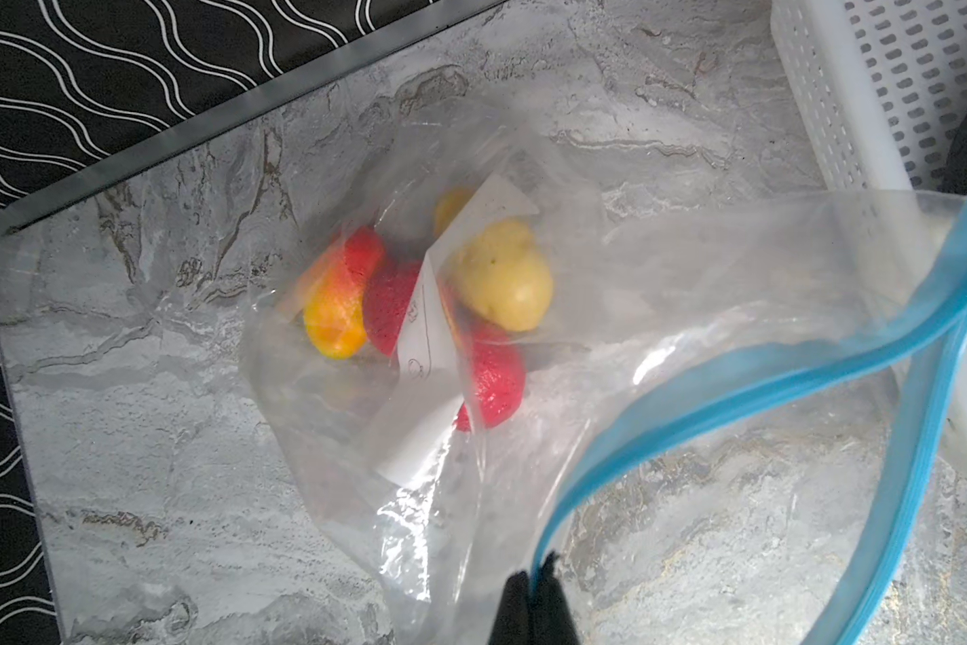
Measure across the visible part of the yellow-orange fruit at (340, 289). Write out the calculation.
True size ≈ 8.4 cm
Opposite edges: (324, 355), (356, 230)
Apparent size = √((356 - 324)² + (355 - 230)²) = 129 px
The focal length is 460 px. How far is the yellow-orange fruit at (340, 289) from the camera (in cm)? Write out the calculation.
Distance = focal length × true size / apparent size = 460 × 8.4 / 129 = 30.0 cm
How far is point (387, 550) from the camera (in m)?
0.309
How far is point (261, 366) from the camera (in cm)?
33.0
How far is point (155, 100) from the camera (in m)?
0.352
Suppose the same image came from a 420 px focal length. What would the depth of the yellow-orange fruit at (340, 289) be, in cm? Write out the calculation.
Distance = focal length × true size / apparent size = 420 × 8.4 / 129 = 27.3 cm
